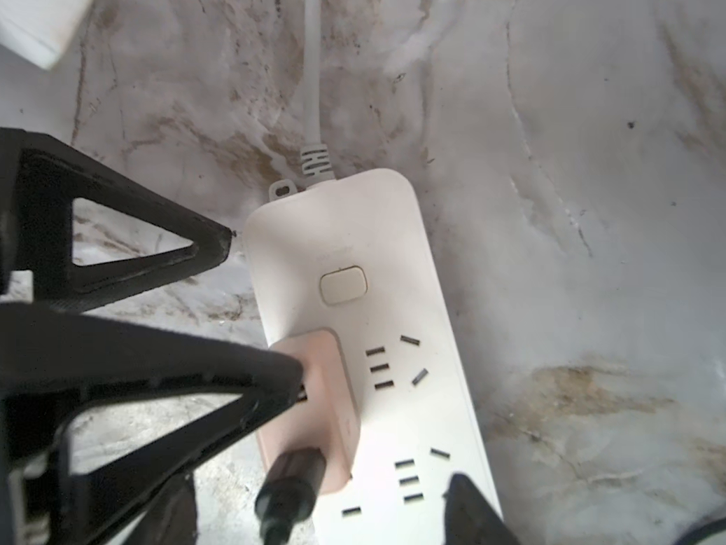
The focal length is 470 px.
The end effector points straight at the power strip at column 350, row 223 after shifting 1.0 centimetres right and 0.8 centimetres up.
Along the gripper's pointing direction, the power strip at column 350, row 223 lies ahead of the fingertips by 10.5 centimetres.
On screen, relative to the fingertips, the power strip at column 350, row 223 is higher.
